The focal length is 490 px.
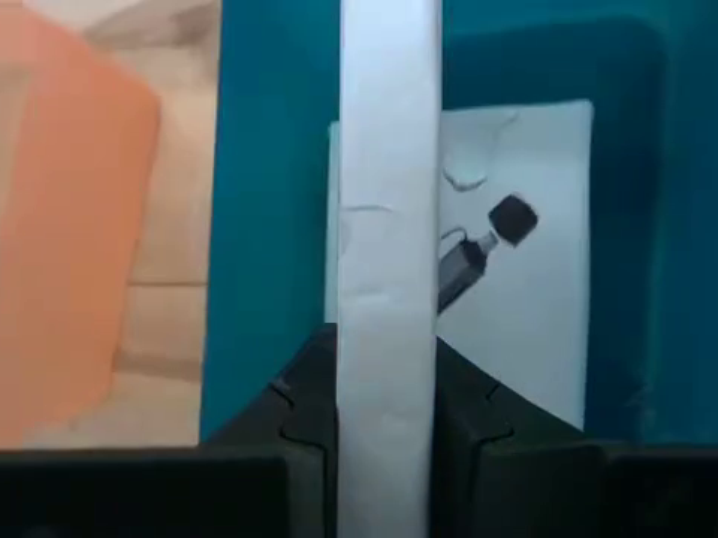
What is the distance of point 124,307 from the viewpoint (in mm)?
243

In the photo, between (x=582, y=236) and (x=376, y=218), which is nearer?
(x=376, y=218)

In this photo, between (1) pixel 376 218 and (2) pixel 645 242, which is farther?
(2) pixel 645 242

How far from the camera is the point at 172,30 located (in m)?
0.230

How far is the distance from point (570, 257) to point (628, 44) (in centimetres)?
7.0

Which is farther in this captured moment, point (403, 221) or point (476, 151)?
point (476, 151)

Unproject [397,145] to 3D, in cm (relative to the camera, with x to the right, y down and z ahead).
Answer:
(0.5, -1.8, 7.0)

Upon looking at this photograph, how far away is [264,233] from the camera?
0.161 m

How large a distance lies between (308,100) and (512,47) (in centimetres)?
7.2

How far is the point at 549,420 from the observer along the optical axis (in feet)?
0.222

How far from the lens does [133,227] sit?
9.48 inches

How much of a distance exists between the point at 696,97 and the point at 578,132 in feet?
0.100

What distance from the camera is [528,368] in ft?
0.506

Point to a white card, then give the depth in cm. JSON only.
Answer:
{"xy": [389, 224], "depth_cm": 7.0}

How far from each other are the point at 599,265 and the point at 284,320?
0.344 feet

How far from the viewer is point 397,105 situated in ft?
0.231

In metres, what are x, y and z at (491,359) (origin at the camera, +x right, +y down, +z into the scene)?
(0.042, 0.029, 0.156)

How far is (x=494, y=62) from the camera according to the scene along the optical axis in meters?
0.170
